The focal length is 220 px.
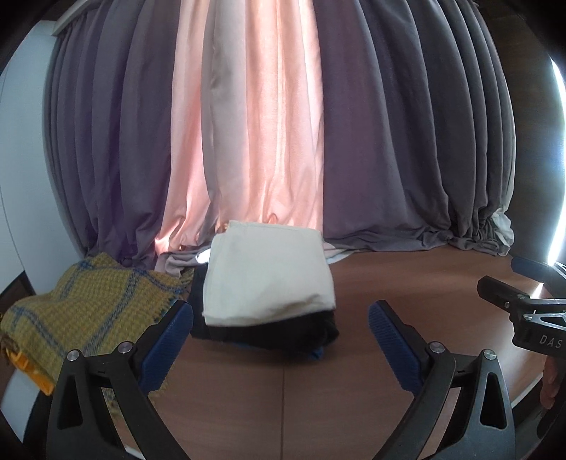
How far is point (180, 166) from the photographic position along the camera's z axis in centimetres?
49.1

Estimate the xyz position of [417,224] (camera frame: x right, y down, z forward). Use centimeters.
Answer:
(49.0, -5.0, 69.4)

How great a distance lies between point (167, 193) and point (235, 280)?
0.387 m

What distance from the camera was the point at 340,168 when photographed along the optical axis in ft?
1.909

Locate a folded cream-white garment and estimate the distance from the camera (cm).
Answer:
(270,274), 35.1 cm

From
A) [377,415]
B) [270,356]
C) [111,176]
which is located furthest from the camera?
[111,176]

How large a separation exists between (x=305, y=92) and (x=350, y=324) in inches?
20.66

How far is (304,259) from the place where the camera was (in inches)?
14.60

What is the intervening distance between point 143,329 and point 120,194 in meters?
0.410

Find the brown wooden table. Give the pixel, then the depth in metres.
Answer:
(406, 283), 0.535 metres

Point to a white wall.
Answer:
(24, 142)

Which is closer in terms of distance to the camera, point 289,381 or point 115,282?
point 289,381

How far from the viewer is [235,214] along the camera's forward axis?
0.545m

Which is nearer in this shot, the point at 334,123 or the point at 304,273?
the point at 304,273

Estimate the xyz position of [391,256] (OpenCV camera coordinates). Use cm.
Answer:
(35.6, 6.0, 66.0)

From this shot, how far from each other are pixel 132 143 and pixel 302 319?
23.72 inches

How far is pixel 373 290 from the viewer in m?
0.532

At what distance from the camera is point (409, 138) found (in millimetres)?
541

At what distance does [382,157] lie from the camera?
500 mm

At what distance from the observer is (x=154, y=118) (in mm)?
460
